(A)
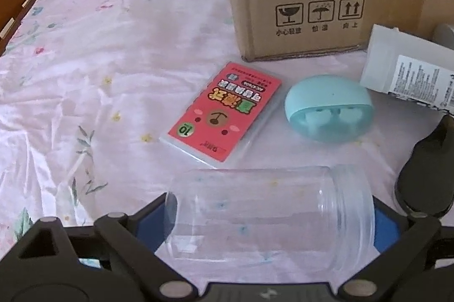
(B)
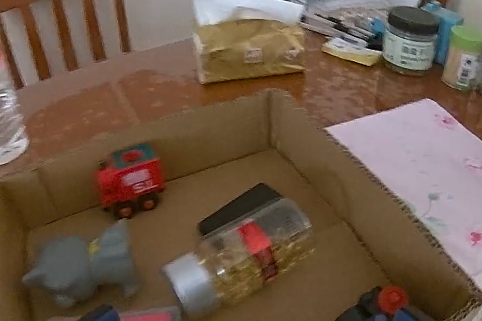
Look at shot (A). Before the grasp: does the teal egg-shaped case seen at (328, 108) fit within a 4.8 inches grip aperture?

yep

